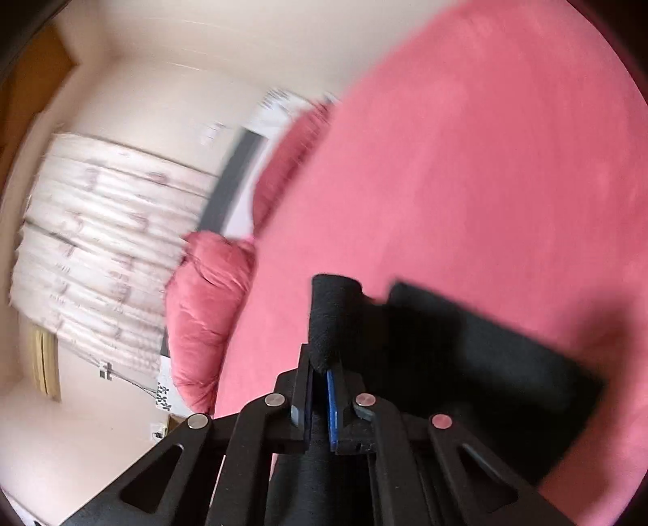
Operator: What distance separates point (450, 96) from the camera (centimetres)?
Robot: Roughly 23.6 cm from the viewpoint.
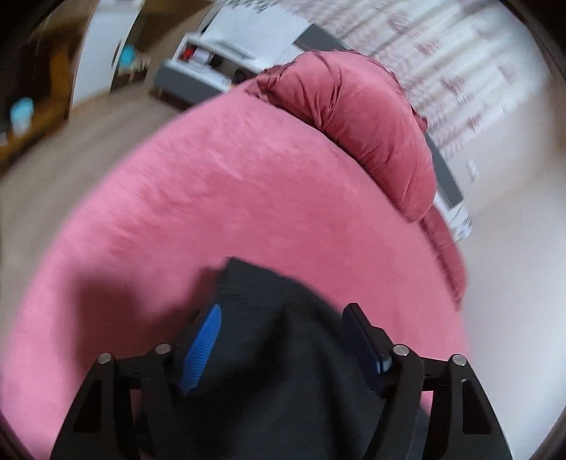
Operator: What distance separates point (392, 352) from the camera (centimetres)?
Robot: Roughly 7.1 cm from the viewpoint.
